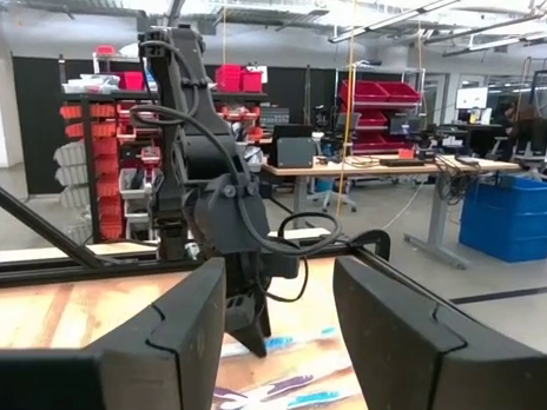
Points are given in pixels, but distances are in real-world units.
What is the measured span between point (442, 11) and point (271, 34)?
2.319 metres

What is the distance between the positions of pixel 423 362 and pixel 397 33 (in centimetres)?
617.7

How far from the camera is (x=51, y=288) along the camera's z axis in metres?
0.606

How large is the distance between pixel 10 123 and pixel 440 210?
473.2 centimetres

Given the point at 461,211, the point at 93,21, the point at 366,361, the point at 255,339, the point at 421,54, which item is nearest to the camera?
the point at 366,361

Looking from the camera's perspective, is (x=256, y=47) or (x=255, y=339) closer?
(x=255, y=339)

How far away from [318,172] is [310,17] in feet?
11.292

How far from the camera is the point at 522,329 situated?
2.173 meters

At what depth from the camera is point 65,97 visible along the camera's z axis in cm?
232.6

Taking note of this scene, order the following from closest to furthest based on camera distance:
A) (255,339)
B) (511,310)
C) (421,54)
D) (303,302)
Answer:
(255,339) < (303,302) < (511,310) < (421,54)

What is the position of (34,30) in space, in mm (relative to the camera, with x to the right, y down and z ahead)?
(-2818, -2068, 4236)

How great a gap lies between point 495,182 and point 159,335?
3.480 m

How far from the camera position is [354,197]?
15.455ft

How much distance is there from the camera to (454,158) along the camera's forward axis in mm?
3003

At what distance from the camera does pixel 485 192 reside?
3.162 meters

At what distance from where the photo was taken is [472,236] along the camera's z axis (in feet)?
10.955

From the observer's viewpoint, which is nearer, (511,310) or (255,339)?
(255,339)

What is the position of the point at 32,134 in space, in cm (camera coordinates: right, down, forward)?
(-249.6, -72.6, 372.0)

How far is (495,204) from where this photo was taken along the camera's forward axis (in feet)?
10.160

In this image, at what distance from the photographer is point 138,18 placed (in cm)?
451.2

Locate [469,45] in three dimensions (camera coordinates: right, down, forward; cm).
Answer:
(273.3, -224.0, 554.2)

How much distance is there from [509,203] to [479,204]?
9.92 inches
